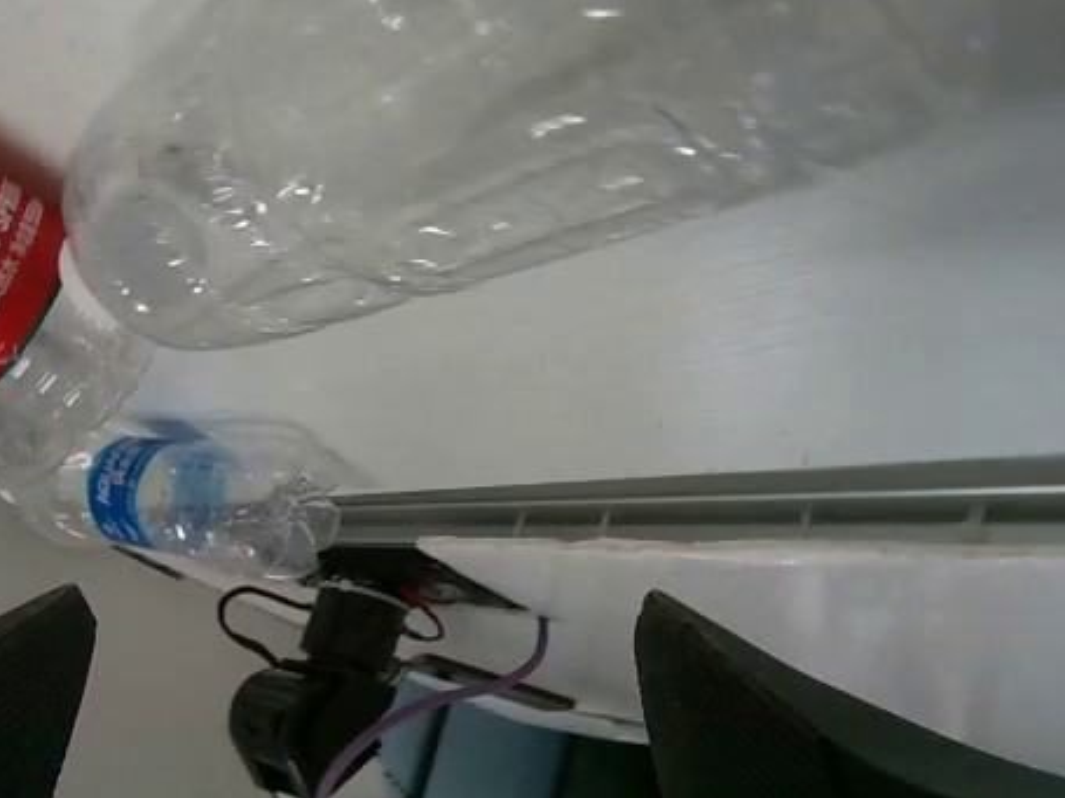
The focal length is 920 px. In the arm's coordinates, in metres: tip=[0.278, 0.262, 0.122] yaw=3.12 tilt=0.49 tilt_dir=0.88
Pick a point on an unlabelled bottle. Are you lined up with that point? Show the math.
Unlabelled bottle: pixel (518, 111)
Where the gripper would land: (546, 83)
Gap right in the image ≈ -0.005 m
Gap up in the image ≈ -0.009 m
Image right, in the arm's axes = (cos(yaw), sin(yaw)) = (cos(3.12), sin(3.12)) = (-1.000, 0.022)
Image up, in the arm's axes = (-sin(yaw), cos(yaw)) = (-0.022, -1.000)
Move = gap right * image right + gap up * image up = -0.005 * (-1.000, 0.022) + (-0.009) * (-0.022, -1.000) = (0.005, 0.009) m
Target = tip + move = (0.278, 0.262) + (0.005, 0.009) = (0.283, 0.271) m
Distance to move = sqrt(0.005^2 + 0.009^2) = 0.010 m
Lined up (within 0.02 m)? 0.010 < 0.02, so yes
